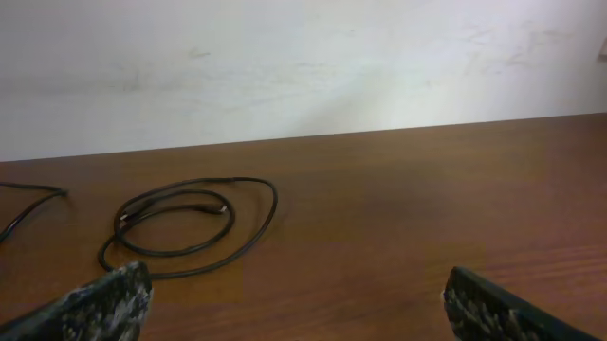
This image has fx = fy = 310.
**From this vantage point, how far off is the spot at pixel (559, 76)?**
Around 69.6 centimetres.

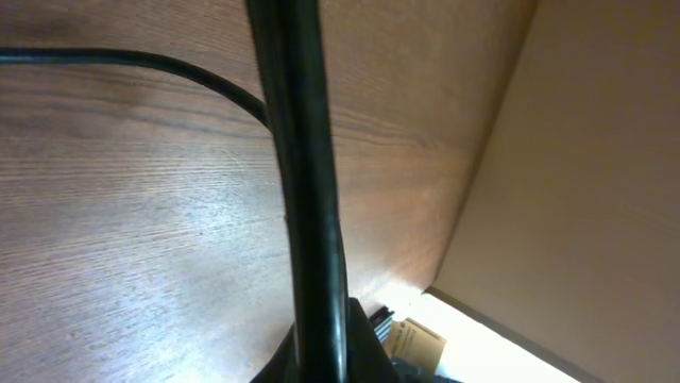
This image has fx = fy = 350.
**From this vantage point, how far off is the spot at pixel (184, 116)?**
Around 20.1 centimetres.

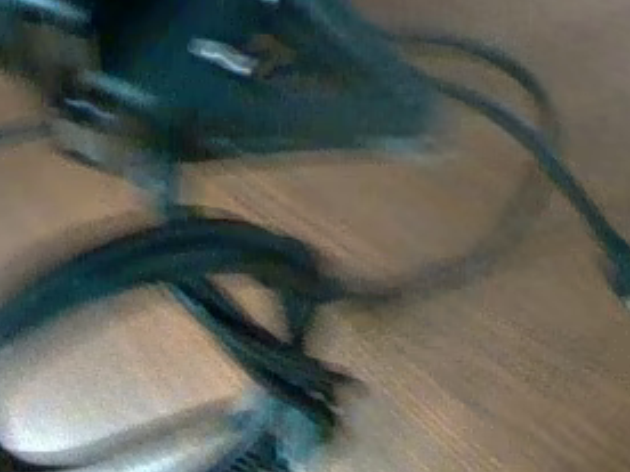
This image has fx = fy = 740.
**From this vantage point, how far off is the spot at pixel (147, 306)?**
Around 44.7 centimetres.

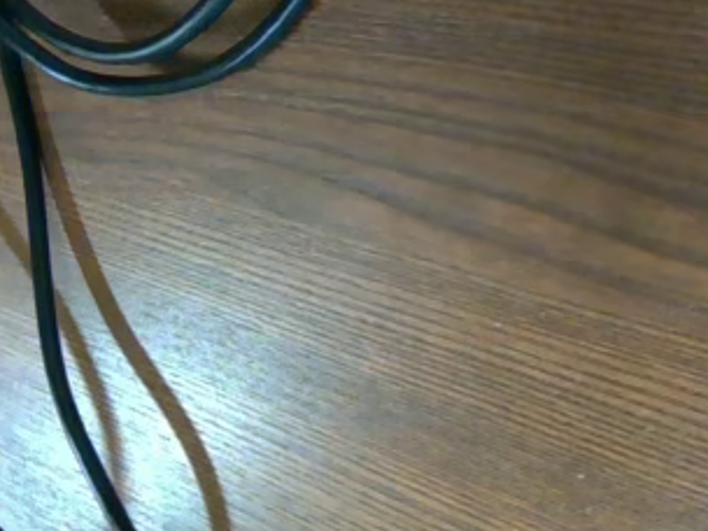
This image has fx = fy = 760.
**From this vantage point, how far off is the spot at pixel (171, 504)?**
Around 23.6 centimetres.

